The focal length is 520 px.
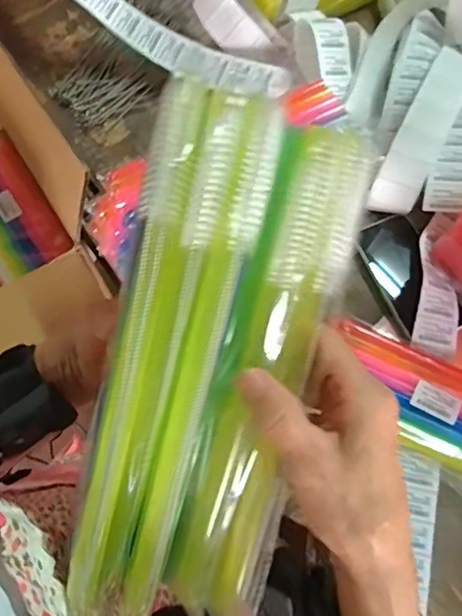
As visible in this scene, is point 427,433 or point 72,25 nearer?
point 427,433

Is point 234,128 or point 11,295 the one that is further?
point 11,295

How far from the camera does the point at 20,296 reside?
712 mm

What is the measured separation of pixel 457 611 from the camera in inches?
20.66

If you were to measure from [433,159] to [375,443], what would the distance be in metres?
0.461

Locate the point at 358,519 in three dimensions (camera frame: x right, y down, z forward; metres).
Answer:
(0.057, 0.095, 0.237)

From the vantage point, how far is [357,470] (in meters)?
0.241

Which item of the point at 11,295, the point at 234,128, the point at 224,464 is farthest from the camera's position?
the point at 11,295

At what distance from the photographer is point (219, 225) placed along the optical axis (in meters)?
0.234

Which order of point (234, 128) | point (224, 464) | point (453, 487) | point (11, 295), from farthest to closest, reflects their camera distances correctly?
point (11, 295), point (453, 487), point (224, 464), point (234, 128)

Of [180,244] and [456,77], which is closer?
[180,244]

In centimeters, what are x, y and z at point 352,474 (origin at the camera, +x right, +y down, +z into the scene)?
(5.5, 7.6, 24.0)

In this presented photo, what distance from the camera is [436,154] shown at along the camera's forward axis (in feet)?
2.000

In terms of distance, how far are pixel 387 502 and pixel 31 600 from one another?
0.531ft

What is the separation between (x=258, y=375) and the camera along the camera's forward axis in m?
0.252

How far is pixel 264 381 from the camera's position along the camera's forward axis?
0.824ft

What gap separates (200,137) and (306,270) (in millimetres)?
79

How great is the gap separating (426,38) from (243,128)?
1.863 ft

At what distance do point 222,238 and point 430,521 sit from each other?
461 millimetres

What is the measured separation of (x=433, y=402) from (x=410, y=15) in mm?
487

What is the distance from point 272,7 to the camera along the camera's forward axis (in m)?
0.668

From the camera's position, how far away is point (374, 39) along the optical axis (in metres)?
0.664

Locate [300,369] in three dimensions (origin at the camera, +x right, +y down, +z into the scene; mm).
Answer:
(34, 30, 258)
